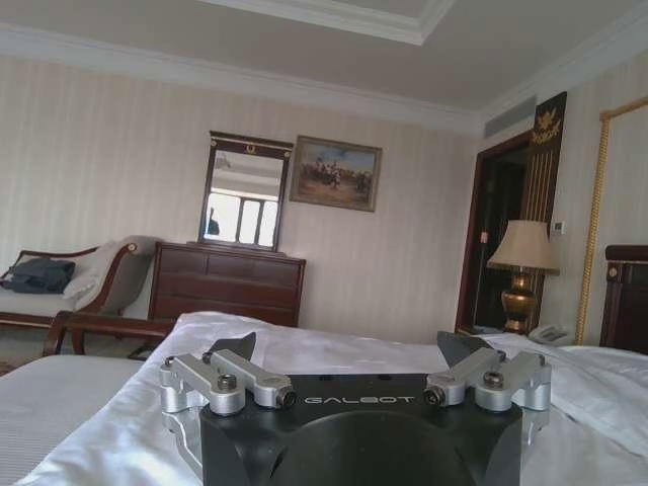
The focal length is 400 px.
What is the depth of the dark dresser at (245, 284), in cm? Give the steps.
Actual size ≈ 113.1 cm
Edges: (153, 279), (300, 287)
Size in the image = √((300 - 153)² + (287 - 279)²) = 147 px
Distance = focal length × actual size / size in the image = 400 × 113.1 / 147 = 307.8 cm
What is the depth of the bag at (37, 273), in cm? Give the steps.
Actual size ≈ 27.2 cm
Edges: (37, 258), (37, 294)
Size in the image = 294 - 258 = 36 px
Distance = focal length × actual size / size in the image = 400 × 27.2 / 36 = 302.2 cm
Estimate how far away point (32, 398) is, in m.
1.134
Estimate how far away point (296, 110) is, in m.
3.654
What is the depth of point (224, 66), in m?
3.522
